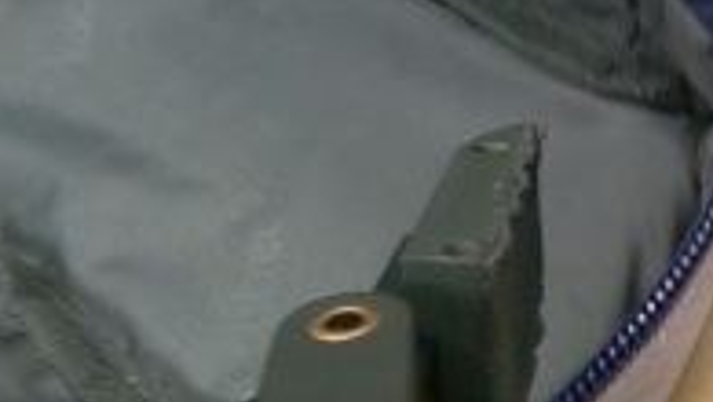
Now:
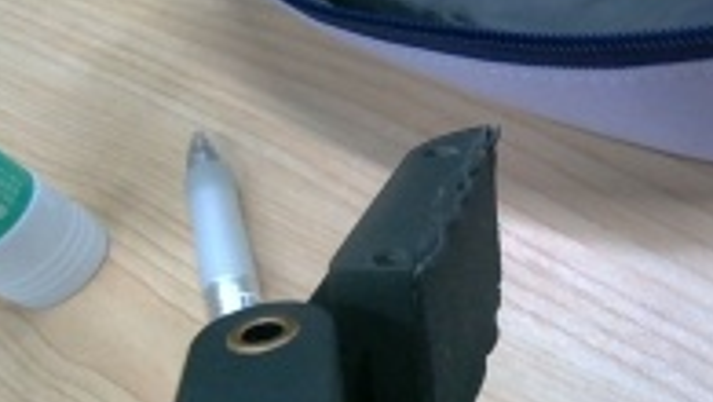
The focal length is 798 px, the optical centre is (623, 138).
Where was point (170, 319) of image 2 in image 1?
out of view
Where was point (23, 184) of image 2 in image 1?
out of view
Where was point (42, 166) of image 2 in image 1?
out of view
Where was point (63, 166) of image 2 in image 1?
out of view
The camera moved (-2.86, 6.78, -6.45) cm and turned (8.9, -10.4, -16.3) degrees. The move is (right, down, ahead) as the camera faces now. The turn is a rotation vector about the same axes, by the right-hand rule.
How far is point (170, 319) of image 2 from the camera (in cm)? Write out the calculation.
In image 1: out of view, so can't triangulate
Estimated depth ~ 18.3 cm
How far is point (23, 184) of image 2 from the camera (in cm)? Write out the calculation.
In image 1: out of view, so can't triangulate
Estimated depth ~ 17.8 cm
